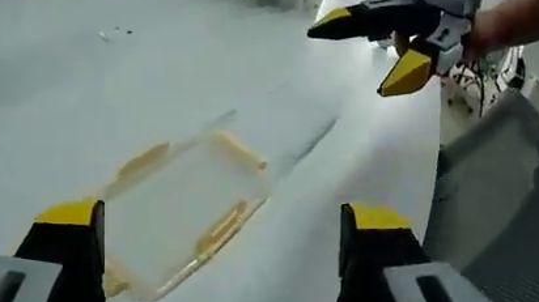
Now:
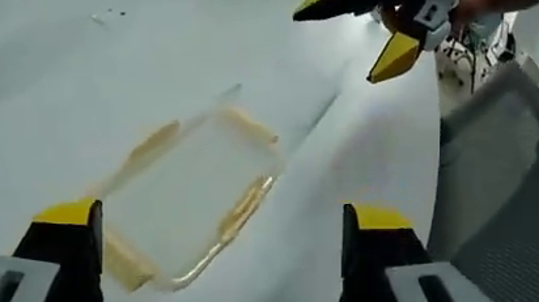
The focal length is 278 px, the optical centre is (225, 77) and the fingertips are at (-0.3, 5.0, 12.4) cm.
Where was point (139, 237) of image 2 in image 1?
[119, 249]
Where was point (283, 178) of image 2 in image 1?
[267, 203]
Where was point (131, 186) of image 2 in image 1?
[118, 202]
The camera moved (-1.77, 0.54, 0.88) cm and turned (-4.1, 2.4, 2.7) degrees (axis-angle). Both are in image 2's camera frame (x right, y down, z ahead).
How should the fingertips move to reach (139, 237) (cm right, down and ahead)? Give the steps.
In image 1: (119, 249)
Lens distortion: too large to triangulate
Depth by eye ≈ 18.3 cm
Right of the camera ≈ -6.7 cm
Down from the camera ≈ 12.5 cm
From the fingertips = (right, down, depth) - fingertips = (-6.7, 12.5, 18.3) - (-0.3, 5.0, 12.4) = (-6.4, 7.5, 5.9) cm
Is that point where the fingertips would close? no
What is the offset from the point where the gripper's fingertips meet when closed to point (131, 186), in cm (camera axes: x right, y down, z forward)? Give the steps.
In image 1: (118, 202)
Lens distortion: too large to triangulate
Depth by eye ≈ 22.1 cm
Right of the camera ≈ -8.3 cm
Down from the camera ≈ 9.6 cm
From the fingertips = (right, down, depth) - fingertips = (-8.3, 9.6, 22.1) - (-0.3, 5.0, 12.4) = (-8.0, 4.6, 9.7) cm
Is that point where the fingertips would close? no
